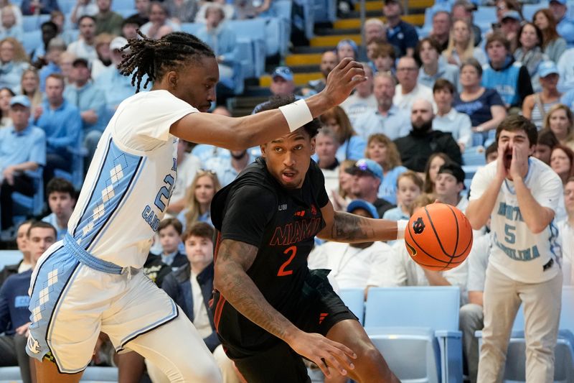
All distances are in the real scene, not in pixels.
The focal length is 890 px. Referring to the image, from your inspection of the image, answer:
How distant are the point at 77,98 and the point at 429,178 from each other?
566 centimetres

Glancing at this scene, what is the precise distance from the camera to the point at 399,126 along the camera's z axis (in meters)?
10.0

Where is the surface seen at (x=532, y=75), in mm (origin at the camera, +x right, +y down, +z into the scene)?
(2975, -1399, 10742)

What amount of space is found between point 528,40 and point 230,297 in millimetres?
7774

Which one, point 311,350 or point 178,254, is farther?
point 178,254

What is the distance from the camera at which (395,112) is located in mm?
10117

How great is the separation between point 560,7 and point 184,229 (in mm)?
6135

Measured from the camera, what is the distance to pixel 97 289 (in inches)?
165

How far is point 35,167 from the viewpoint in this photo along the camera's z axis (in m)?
10.5

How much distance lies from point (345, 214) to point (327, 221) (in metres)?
0.16

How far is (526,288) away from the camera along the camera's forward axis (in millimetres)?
6152

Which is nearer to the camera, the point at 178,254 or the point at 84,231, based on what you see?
the point at 84,231

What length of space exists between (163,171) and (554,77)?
6636mm

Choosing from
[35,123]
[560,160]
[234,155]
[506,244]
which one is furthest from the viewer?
[35,123]

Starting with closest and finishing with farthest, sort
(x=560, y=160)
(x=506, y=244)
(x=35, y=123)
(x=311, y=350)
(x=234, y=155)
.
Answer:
(x=311, y=350) → (x=506, y=244) → (x=560, y=160) → (x=234, y=155) → (x=35, y=123)

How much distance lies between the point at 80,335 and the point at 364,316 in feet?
10.7

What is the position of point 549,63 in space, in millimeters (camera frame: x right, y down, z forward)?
(2908, -1413, 9812)

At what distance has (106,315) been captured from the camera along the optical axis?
4.30m

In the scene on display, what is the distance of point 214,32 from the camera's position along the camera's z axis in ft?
40.7

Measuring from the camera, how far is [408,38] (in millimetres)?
12039

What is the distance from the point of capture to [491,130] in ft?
32.1

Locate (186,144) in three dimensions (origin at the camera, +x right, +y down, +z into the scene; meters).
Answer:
(-1.20, -0.56, 10.66)

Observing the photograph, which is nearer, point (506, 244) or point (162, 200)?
point (162, 200)
